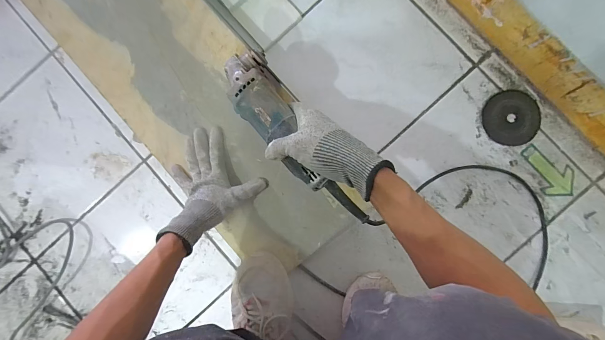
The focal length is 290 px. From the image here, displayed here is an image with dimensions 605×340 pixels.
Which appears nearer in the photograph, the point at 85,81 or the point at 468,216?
the point at 468,216

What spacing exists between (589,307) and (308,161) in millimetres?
589

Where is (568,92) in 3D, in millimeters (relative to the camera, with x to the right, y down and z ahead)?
(454, -133, 487)

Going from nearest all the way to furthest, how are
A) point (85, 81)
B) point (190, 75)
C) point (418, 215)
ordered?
point (418, 215) < point (190, 75) < point (85, 81)

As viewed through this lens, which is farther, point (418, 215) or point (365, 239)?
point (365, 239)

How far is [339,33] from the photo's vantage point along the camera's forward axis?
0.56 m

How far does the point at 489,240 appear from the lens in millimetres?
529

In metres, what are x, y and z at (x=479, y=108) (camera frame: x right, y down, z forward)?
(0.331, -0.115, 0.534)

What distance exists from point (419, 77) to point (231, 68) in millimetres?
350

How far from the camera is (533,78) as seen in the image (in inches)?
20.55

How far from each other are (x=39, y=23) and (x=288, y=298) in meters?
0.76

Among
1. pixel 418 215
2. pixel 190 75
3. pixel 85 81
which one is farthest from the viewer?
pixel 85 81

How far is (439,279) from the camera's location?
313 millimetres

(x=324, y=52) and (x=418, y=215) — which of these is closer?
(x=418, y=215)

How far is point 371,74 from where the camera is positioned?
0.56m

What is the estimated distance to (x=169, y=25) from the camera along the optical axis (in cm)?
52.1

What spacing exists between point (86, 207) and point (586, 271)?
0.95 metres

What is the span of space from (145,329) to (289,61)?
1.596ft

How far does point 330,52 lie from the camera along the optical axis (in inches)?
22.13

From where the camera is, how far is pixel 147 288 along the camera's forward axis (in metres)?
0.35

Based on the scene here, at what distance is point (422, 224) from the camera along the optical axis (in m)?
0.30

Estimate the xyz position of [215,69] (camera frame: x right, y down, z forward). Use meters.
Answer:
(-0.156, -0.179, 0.508)

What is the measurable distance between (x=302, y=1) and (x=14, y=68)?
2.032ft
